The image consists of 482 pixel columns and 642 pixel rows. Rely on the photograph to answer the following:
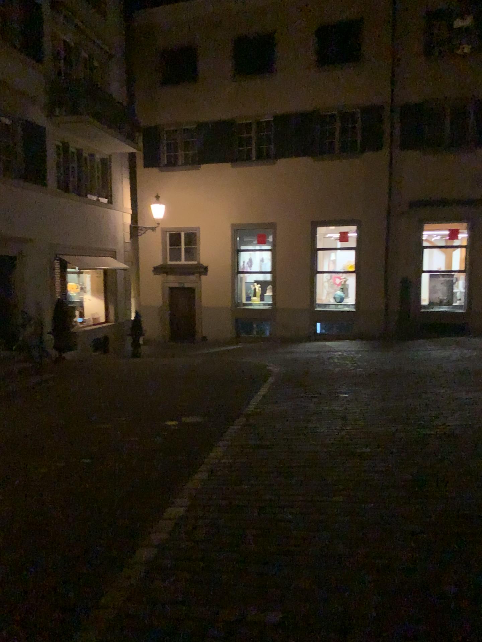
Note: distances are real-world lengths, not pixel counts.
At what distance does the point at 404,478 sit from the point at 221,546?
173cm

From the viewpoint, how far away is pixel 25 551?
3.23 metres

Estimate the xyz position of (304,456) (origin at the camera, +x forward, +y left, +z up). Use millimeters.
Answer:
(4977, -595, -1331)

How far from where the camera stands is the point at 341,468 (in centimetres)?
460

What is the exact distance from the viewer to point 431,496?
154 inches

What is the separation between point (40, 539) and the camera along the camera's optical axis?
3.41m

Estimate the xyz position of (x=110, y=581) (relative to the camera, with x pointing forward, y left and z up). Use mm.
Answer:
(2873, 697, -1444)

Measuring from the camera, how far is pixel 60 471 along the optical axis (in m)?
4.59

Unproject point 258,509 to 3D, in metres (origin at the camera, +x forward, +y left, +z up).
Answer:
(3.84, -0.13, -1.41)

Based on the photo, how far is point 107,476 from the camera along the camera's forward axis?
4539mm

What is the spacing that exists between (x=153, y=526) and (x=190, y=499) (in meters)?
0.52

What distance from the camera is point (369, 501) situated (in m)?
3.88

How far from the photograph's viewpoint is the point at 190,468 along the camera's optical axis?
4766 mm

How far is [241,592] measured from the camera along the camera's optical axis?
2.78m
